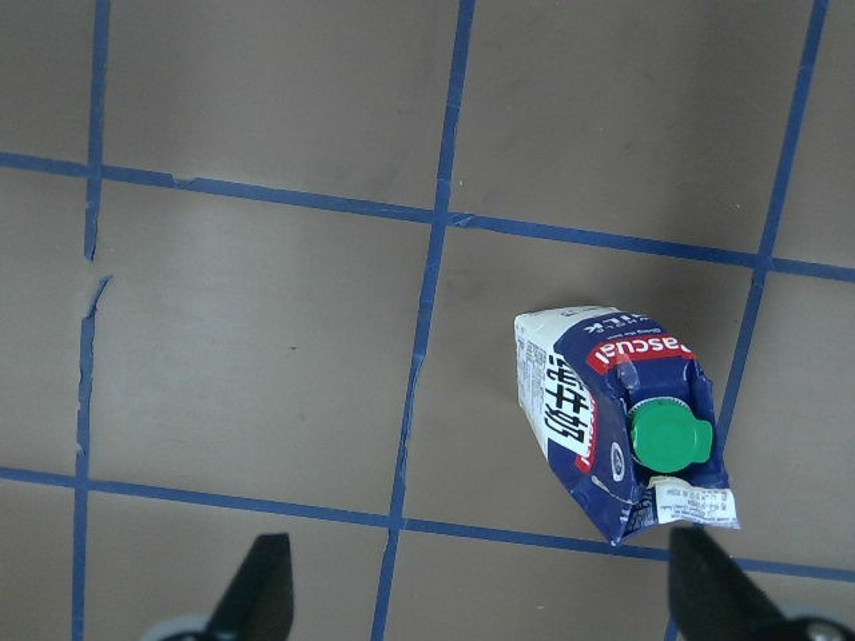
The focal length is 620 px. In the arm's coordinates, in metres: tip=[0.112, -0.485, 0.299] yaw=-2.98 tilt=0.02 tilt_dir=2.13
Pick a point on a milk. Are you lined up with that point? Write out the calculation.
Milk: at (615, 414)
Spot straight below the gripper: (444, 346)
Offset right in the image ≈ 0.072 m
Offset up in the image ≈ -0.002 m
Image right, in the arm's axes = (cos(yaw), sin(yaw)) = (cos(-2.98), sin(-2.98)) = (-0.987, -0.161)
Image up, in the arm's axes = (-sin(yaw), cos(yaw)) = (0.161, -0.987)
Move = offset right × image right + offset up × image up = 0.072 × (-0.987, -0.161) + (-0.002) × (0.161, -0.987) = (-0.071, -0.010) m
Target = tip + move = (0.112, -0.485) + (-0.071, -0.010) = (0.041, -0.495) m
Distance to move = √((-0.071)² + (-0.010)²) = 0.072 m
Lined up (within 0.02 m)? 0.072 ≥ 0.02, so no
